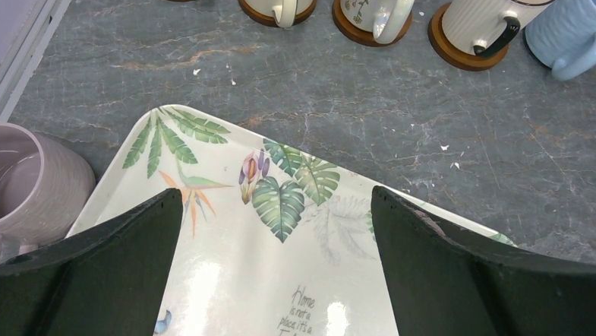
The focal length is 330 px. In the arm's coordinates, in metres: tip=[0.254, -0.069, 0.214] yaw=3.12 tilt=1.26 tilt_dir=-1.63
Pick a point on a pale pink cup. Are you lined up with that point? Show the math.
Pale pink cup: at (22, 179)
Where the gripper would land if lowered vertically: (259, 243)
Error right in the image: about -0.243 m
Error up in the image: about 0.064 m
Image right, in the arm's axes = (cos(yaw), sin(yaw)) = (cos(3.12), sin(3.12)) = (-1.000, 0.022)
Image up, in the arm's axes = (-sin(yaw), cos(yaw)) = (-0.022, -1.000)
Move = error right * image right + error up * image up = -0.243 * (-1.000, 0.022) + 0.064 * (-0.022, -1.000) = (0.242, -0.069) m
New position = tip + move = (0.254, -0.069) + (0.242, -0.069) = (0.496, -0.138) m
Length of the move = sqrt(0.242^2 + (-0.069)^2) = 0.252 m
Lined up (within 0.02 m)? 0.252 >= 0.02, so no
